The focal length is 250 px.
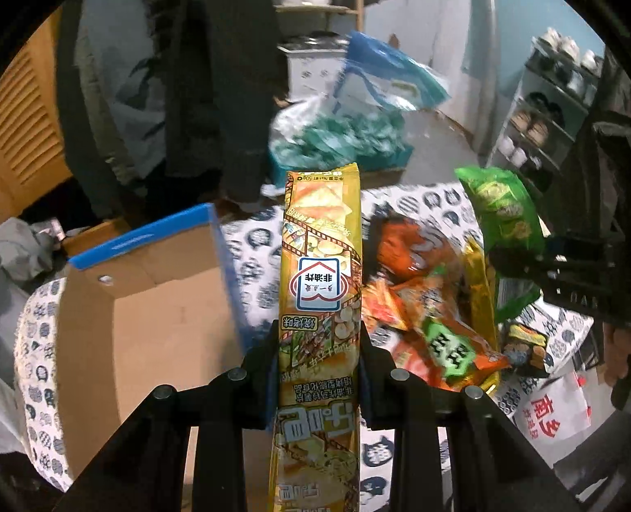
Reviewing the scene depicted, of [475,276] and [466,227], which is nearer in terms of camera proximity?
[475,276]

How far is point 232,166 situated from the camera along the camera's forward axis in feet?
1.37

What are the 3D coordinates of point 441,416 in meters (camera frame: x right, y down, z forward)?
(0.040, 0.051, 0.060)

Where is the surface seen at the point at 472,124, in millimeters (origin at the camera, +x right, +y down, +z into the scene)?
(1070, -911, 1293)

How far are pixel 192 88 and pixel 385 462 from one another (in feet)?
2.28

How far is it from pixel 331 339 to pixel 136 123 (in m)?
0.56

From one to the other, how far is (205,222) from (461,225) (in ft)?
1.36

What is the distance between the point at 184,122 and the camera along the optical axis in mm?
436

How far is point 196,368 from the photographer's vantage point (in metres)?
0.26

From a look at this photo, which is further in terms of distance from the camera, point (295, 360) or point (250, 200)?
point (250, 200)

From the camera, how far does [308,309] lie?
9.6 centimetres

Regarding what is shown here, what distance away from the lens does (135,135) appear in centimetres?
38.2

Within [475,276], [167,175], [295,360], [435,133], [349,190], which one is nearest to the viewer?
[295,360]

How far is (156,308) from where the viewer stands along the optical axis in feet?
0.97

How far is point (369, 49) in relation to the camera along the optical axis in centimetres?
33.7

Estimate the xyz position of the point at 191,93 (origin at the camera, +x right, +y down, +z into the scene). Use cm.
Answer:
(-26.2, -34.8, 40.3)

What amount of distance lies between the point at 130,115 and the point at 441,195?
2.104 feet

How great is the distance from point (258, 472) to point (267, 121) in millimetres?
526

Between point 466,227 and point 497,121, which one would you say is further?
point 497,121

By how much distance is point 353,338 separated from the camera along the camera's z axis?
0.09 metres

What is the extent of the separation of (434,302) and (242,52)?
1.518 ft

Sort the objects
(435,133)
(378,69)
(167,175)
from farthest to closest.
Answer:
(435,133), (167,175), (378,69)

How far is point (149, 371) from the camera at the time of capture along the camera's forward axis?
0.804 ft
